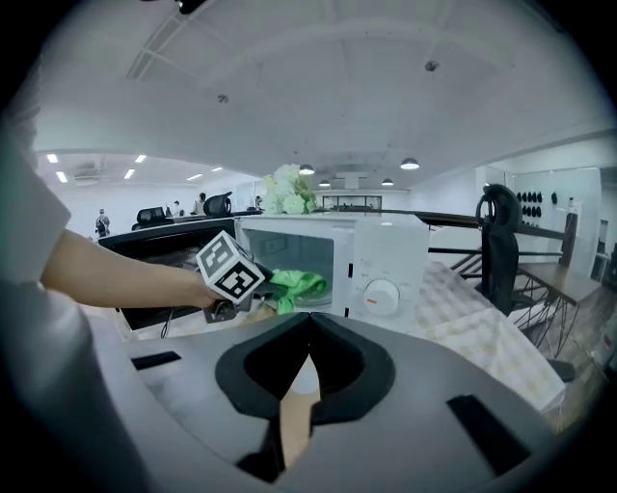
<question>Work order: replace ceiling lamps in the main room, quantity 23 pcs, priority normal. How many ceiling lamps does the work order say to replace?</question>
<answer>The work order says to replace 23 ceiling lamps.</answer>
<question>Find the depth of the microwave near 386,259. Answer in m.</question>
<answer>Roughly 0.15 m.</answer>
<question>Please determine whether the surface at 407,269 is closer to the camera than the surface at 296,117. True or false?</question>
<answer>True.</answer>
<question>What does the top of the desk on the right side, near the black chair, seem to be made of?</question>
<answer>Wood or wood-look board</answer>
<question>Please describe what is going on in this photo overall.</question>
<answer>A person's arm reaches in from the left, with a device carrying a black-and-white marker cube near a green cloth at the front of a white appliance. The appliance has a dial on its front and pale flowers above it, and a gripper's jaws are in the foreground. Behind it is a bright room with office chairs, ceiling lights and a few people in the distance.</answer>
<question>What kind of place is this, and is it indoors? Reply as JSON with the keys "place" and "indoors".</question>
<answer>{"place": "open office or workroom", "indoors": true}</answer>
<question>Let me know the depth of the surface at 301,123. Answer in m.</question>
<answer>Roughly 3.32 m.</answer>
